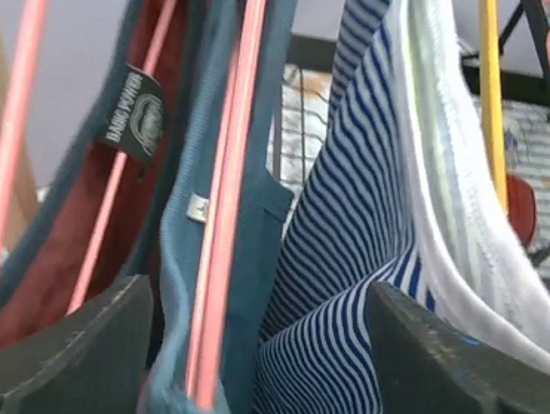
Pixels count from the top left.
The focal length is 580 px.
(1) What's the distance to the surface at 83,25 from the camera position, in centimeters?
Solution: About 54.9 centimeters
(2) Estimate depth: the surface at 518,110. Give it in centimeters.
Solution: About 78.8 centimeters
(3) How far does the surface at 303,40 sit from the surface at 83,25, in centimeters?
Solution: About 26.0 centimeters
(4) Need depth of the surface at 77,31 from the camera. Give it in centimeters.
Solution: About 54.9 centimeters
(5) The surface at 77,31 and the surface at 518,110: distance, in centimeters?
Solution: About 56.7 centimeters
